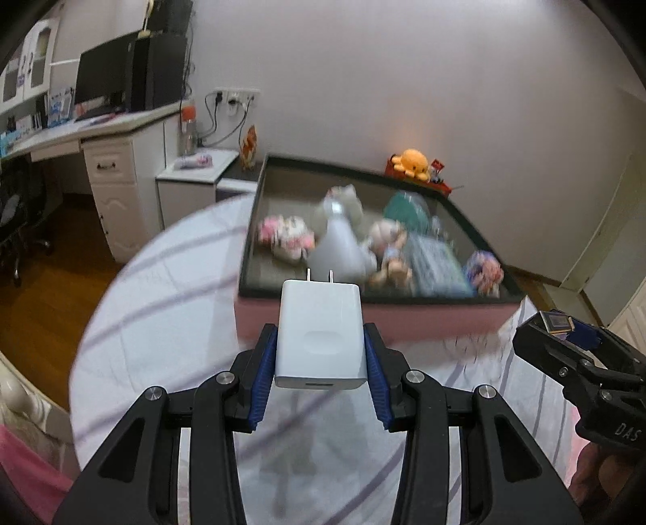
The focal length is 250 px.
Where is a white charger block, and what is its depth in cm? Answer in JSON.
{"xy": [319, 350], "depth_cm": 10.1}
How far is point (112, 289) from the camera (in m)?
0.17
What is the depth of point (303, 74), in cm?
94.8
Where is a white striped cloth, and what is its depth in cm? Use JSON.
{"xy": [319, 460], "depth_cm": 12.0}
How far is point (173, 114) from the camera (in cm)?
86.9
